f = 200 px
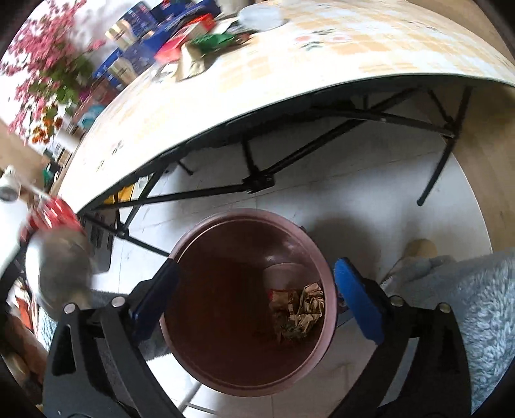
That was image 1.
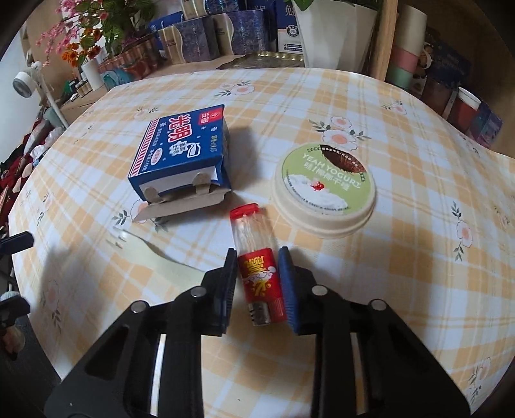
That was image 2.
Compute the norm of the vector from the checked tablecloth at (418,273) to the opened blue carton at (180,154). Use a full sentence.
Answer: A string stretched from the checked tablecloth at (418,273) to the opened blue carton at (180,154) would measure 0.207 m.
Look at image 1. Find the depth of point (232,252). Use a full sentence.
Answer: The estimated depth of point (232,252) from the camera is 0.362 m.
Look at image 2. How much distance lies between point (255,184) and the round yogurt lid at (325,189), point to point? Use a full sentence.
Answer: The 3D distance between point (255,184) and the round yogurt lid at (325,189) comes to 0.059 m.
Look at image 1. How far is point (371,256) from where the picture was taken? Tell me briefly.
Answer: From the lens, point (371,256) is about 0.471 m away.
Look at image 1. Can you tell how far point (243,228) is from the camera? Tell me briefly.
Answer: From the lens, point (243,228) is about 0.299 m away.
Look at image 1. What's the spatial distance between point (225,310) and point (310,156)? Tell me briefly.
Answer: Between point (225,310) and point (310,156), the distance is 0.570 m.
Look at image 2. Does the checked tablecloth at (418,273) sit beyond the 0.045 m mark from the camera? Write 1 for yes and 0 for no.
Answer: 1
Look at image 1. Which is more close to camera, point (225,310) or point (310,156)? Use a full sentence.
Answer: Weighing point (225,310) against point (310,156) for camera distance, the nearer is point (225,310).
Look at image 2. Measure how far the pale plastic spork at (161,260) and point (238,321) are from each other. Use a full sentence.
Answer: The distance from the pale plastic spork at (161,260) to point (238,321) is 0.073 m.
